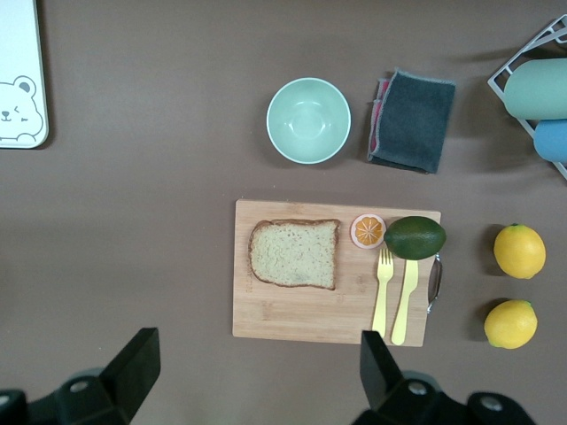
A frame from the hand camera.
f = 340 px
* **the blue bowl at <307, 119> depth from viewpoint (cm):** 53
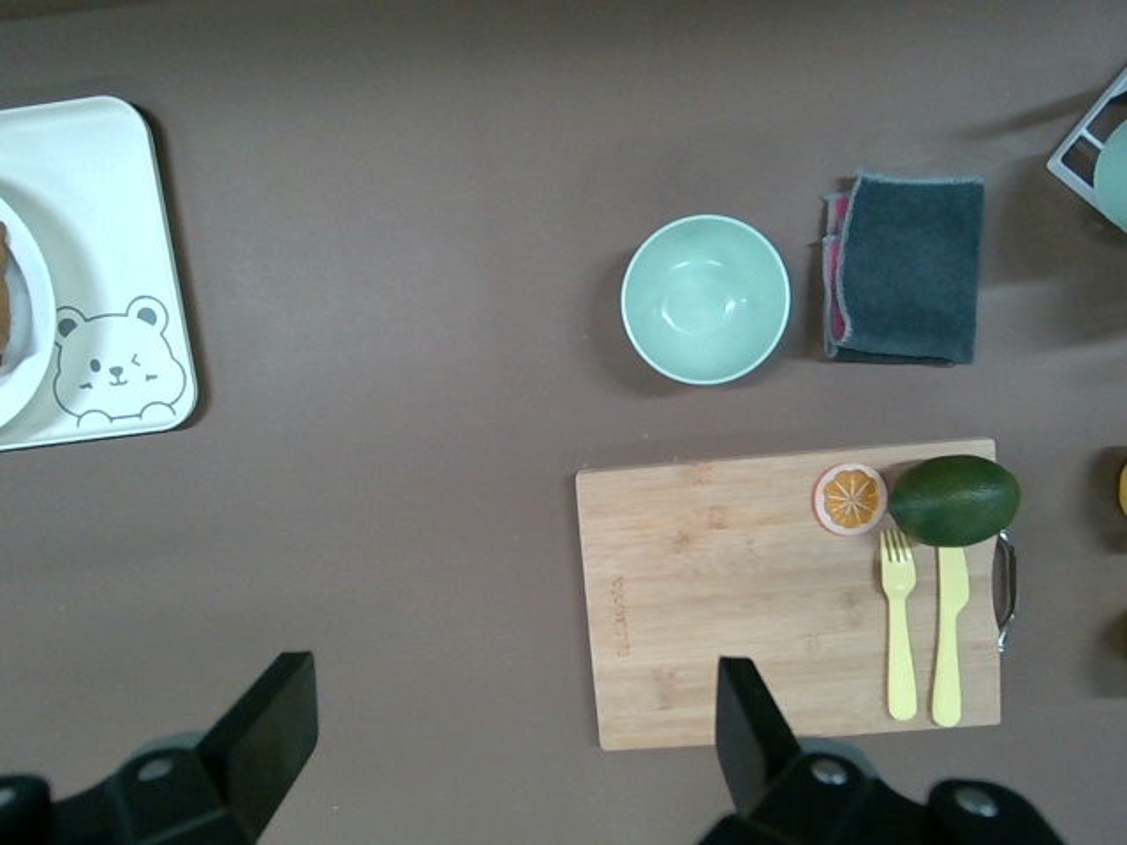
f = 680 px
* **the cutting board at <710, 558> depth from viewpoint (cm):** 55
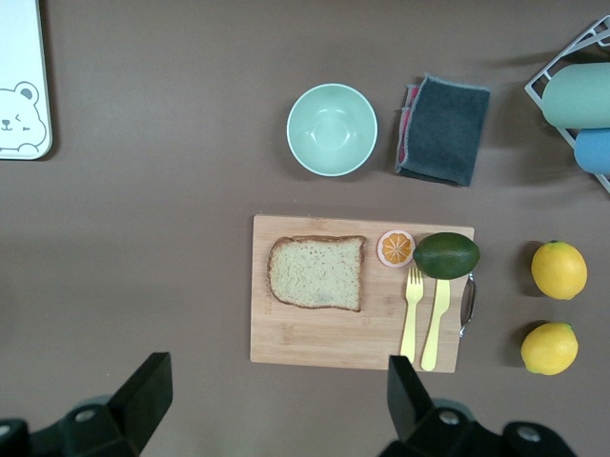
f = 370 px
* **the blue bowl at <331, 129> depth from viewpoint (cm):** 53
